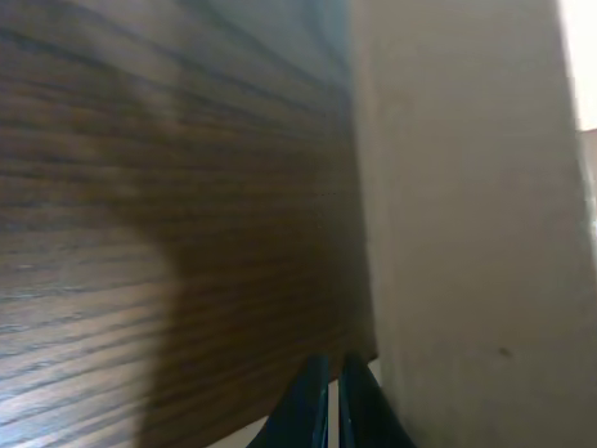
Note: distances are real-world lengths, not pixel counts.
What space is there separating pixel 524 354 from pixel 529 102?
42 mm

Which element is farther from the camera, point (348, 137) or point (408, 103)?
point (348, 137)

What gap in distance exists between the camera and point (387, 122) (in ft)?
0.251

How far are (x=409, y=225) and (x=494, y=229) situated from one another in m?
0.015

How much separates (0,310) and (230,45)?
114 millimetres

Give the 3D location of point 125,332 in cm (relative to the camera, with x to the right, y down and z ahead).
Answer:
(-5.3, 3.4, 13.3)

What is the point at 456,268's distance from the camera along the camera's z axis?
0.232ft

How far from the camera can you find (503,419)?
0.224 ft

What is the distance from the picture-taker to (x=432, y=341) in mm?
72

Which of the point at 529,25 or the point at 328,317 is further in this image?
the point at 328,317

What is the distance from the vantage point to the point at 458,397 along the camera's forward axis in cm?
7.0

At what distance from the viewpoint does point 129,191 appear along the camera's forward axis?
0.434ft

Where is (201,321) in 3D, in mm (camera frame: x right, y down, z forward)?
(-35, 35, 155)

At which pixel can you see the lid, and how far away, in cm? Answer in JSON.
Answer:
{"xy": [470, 215], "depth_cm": 7.0}

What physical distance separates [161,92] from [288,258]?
0.087 m

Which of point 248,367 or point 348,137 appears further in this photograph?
point 348,137

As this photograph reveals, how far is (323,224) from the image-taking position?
211 millimetres

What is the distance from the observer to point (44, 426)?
0.381 feet
